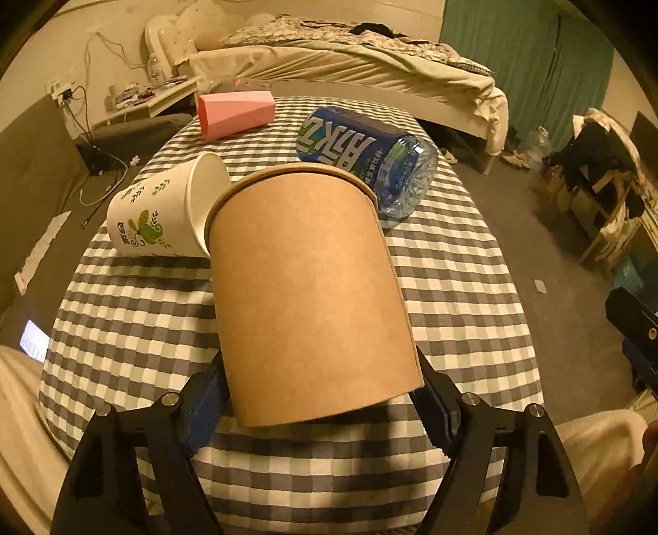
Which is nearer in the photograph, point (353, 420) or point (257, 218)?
point (257, 218)

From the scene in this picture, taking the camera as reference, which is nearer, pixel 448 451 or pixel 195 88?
pixel 448 451

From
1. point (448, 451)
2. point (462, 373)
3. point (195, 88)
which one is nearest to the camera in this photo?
point (448, 451)

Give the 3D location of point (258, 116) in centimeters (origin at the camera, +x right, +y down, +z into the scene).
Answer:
(-8.1, -21.7, 27.4)

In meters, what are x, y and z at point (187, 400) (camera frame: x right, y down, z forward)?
(-0.045, 0.040, 0.070)

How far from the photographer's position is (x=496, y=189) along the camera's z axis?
4.082 feet

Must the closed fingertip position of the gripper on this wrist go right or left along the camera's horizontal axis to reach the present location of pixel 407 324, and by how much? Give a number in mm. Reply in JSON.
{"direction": "right", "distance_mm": 32}

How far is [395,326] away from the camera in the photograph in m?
0.080

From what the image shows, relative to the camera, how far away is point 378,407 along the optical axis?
0.120 metres

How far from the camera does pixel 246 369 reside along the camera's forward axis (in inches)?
2.87

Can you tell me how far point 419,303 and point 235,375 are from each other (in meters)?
0.125

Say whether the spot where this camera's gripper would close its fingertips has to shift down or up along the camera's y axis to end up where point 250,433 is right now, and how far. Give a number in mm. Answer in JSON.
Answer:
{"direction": "down", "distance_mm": 42}

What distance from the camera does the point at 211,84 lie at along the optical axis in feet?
3.249

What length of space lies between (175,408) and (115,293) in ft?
0.451

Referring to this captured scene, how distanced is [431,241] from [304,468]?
183 mm

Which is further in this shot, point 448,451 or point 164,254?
point 164,254

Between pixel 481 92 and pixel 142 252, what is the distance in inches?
62.95

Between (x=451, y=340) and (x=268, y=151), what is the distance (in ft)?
0.854

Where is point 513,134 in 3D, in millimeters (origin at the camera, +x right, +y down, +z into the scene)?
(2357, -1790, 1990)

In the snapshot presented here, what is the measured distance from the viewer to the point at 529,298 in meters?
0.791

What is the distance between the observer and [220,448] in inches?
4.01

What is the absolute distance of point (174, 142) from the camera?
0.901ft

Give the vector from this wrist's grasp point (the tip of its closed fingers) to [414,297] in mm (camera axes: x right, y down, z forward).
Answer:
(63, -24, 30)

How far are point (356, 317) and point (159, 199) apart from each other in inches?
4.98

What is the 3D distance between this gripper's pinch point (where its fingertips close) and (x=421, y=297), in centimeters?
7.9

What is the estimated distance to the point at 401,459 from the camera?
10.4 centimetres

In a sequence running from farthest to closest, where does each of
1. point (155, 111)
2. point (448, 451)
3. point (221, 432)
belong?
point (155, 111) > point (221, 432) > point (448, 451)
